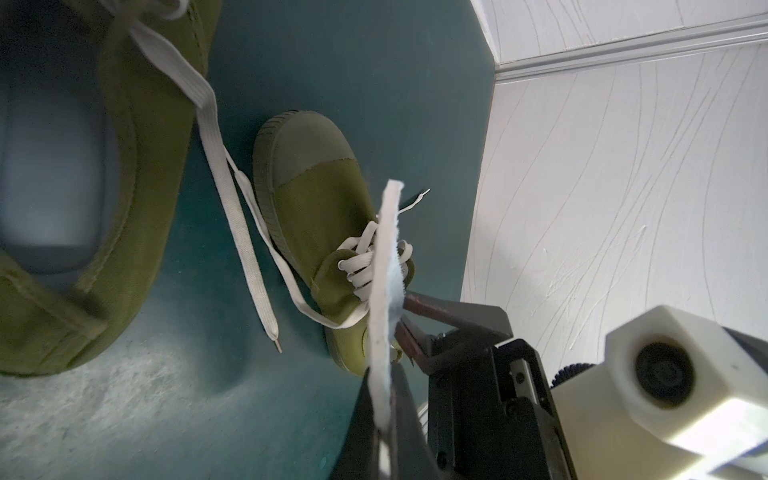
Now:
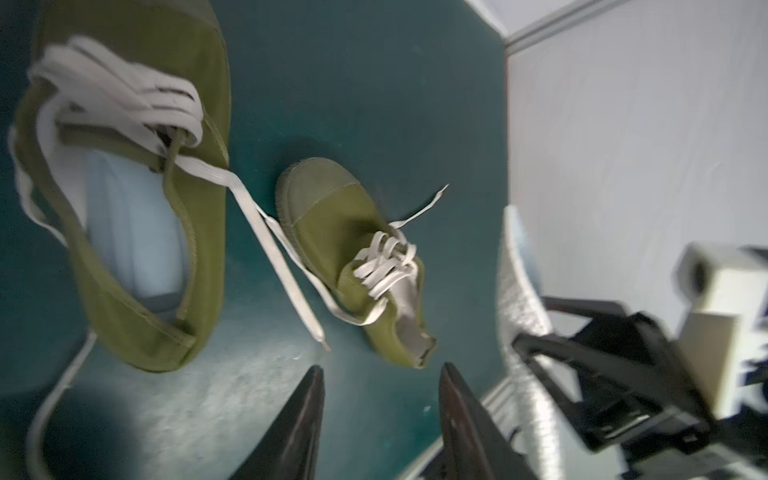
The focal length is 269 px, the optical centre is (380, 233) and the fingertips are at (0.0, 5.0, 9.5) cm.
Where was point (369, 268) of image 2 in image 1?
[360, 262]
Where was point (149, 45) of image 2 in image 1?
out of view
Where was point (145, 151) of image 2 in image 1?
out of view
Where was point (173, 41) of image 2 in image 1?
out of view
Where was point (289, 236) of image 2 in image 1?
[262, 202]
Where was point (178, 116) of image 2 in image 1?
out of view
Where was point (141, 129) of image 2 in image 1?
out of view
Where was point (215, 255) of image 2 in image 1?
[162, 202]
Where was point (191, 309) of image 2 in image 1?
[105, 277]
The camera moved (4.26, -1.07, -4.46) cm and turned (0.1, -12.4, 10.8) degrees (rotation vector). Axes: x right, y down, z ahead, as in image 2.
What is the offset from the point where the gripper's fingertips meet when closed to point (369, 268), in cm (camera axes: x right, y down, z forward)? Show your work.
In image 1: (360, 262)
Lens distortion: small
Corrected for the turn = (360, 262) rotated by (-0.1, 12.4, -10.8) degrees = (424, 260)
Shift in x = 424 − 369 = 55 px
Pixels from centre = 424 − 380 = 44 px
Depth = (focal length × move right − pixels from centre × move ahead) ÷ shift = (269 × 4.26 − 44 × (-4.46)) ÷ 55 = (1145.94 − (-196.24)) ÷ 55 = 1342.18 ÷ 55 = 24.4 cm
Right of the camera ≈ -1.0 cm
Down from the camera ≈ 3.0 cm
Offset = (right, down, depth) − fingertips = (-1.0, 3.0, 24.4) − (0.0, 5.0, 9.5) = (-1.0, -2.0, 14.9) cm
Between the fingers? no
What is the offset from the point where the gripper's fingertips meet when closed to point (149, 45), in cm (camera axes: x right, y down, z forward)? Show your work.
In image 1: out of view, so can't triangulate
Estimated depth ≈ 16.2 cm
Right of the camera ≈ -14.0 cm
Down from the camera ≈ -10.7 cm
Offset = (right, down, depth) − fingertips = (-14.0, -10.7, 16.2) − (0.0, 5.0, 9.5) = (-14.0, -15.7, 6.7) cm
Between the fingers? no
